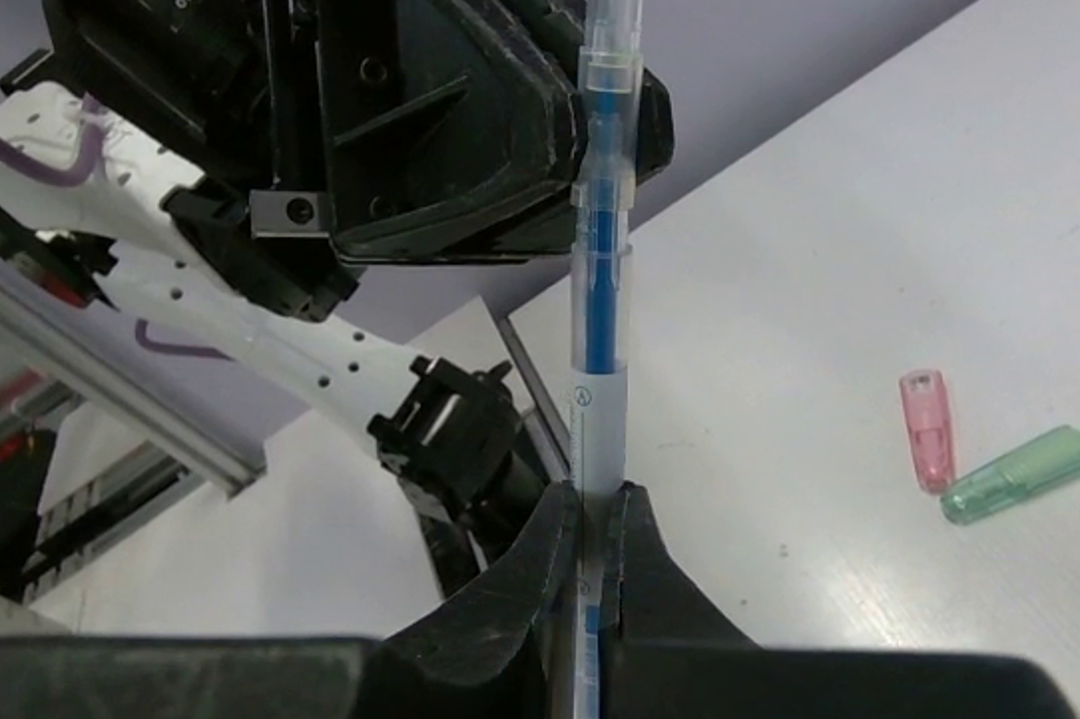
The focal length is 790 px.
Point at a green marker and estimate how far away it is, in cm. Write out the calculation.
Position in the image: (1057, 457)
Edges: (1004, 454), (1027, 498)
Size in the image = sqrt((1027 - 1004)^2 + (498 - 454)^2) = 50 px
True size ≈ 2.7 cm
Depth = focal length * true size / size in the image = 790 * 2.7 / 50 = 42.7 cm
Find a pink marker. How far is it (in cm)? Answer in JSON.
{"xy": [923, 391], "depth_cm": 49.0}
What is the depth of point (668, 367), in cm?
62.1
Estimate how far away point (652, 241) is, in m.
0.73
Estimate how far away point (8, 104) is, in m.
0.38
